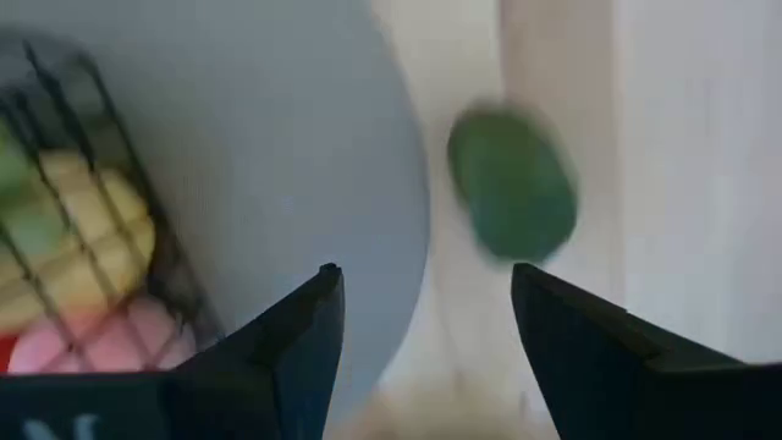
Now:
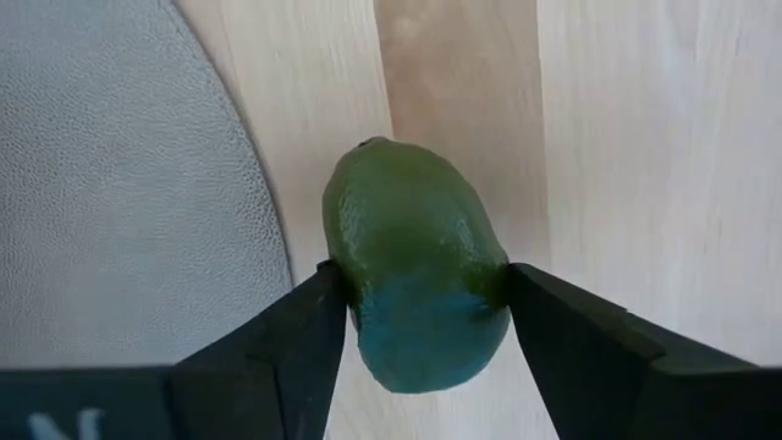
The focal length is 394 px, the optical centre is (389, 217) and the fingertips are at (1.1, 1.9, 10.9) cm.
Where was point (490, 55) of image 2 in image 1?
[582, 41]
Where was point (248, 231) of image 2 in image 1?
[403, 163]
